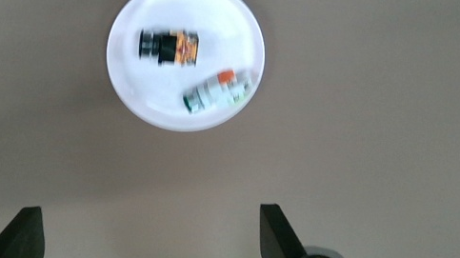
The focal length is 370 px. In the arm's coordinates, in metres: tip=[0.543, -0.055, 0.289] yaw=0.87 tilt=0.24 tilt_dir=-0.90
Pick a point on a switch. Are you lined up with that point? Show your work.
Switch: pixel (168, 47)
Spot straight below the gripper: (175, 45)
Offset right in the image: about -0.009 m
Offset up in the image: about -0.002 m
Image right, in the arm's axes = (cos(yaw), sin(yaw)) = (cos(0.87), sin(0.87)) = (0.645, 0.764)
Image up, in the arm's axes = (-sin(yaw), cos(yaw)) = (-0.764, 0.645)
Move = offset right * image right + offset up * image up = -0.009 * (0.645, 0.764) + (-0.002) * (-0.764, 0.645) = (-0.004, -0.008) m
Target = tip + move = (0.543, -0.055) + (-0.004, -0.008) = (0.539, -0.063) m
Distance to move = sqrt((-0.004)^2 + (-0.008)^2) = 0.009 m
Lined up (within 0.02 m)? 0.009 < 0.02, so yes
